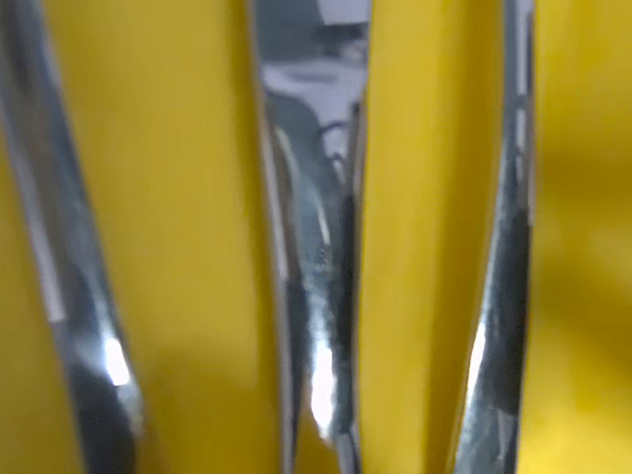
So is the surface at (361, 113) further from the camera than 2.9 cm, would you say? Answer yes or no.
yes
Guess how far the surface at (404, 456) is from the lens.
7.5 cm
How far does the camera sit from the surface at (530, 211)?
7.4 cm
